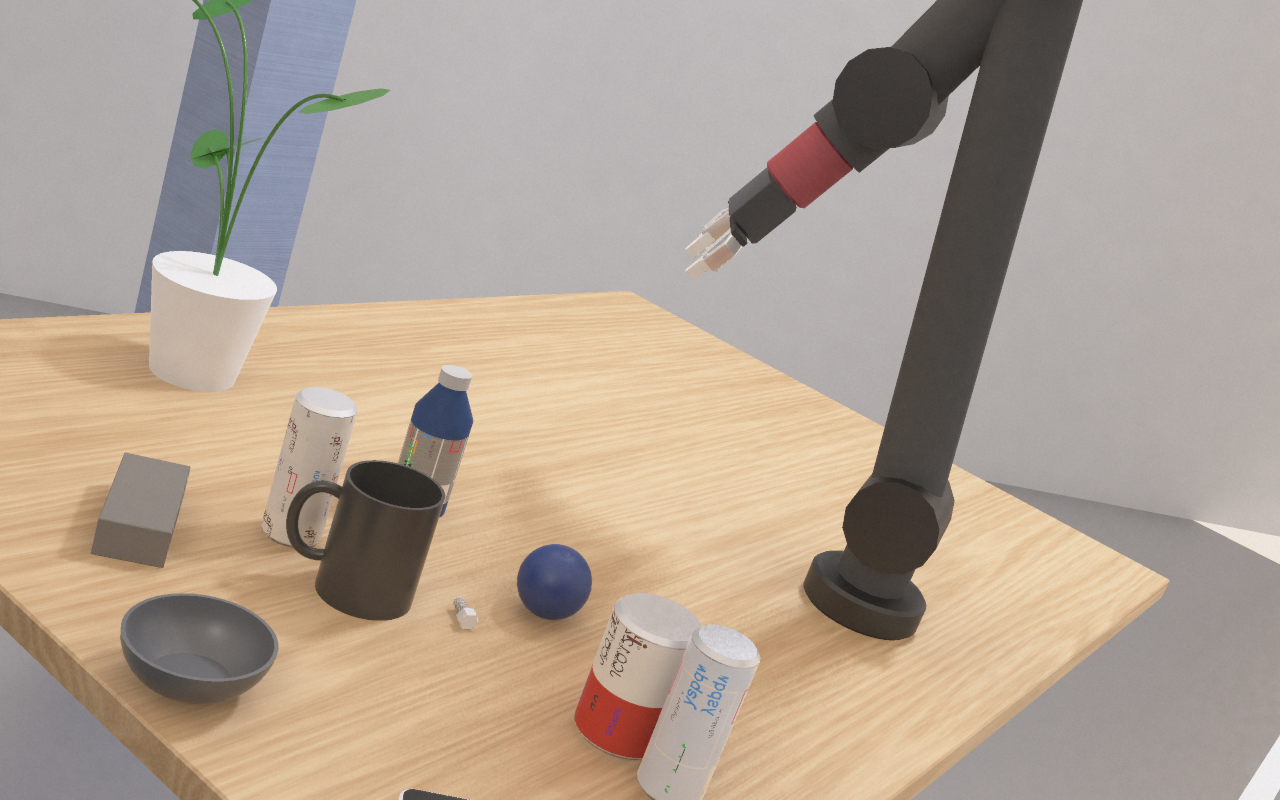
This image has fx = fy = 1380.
[request] Say whether the can at 633,673 is located less than 2 m from the camera that shot this. Write 1 for yes and 0 for no.
[reply] 1
[request] Tell me which of the spot at pixel 948,46 and the mug at 372,538 is more distant from the lens.
[reply] The spot at pixel 948,46.
[request] Judging from the image, how far is the can at 633,673 from the box at 141,510?
[reply] 0.42 m.
[request] I need the actual distance from the mug at 372,538 to the spot at pixel 948,46, not the on-screen one.
[reply] 0.70 m.
[request] Depth to the spot at pixel 563,606, please.
[reply] 1.19 m.
